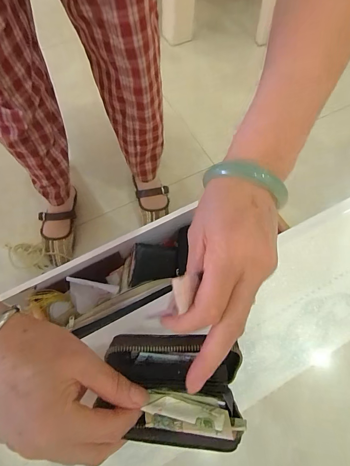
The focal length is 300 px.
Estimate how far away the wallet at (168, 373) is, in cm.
23.9
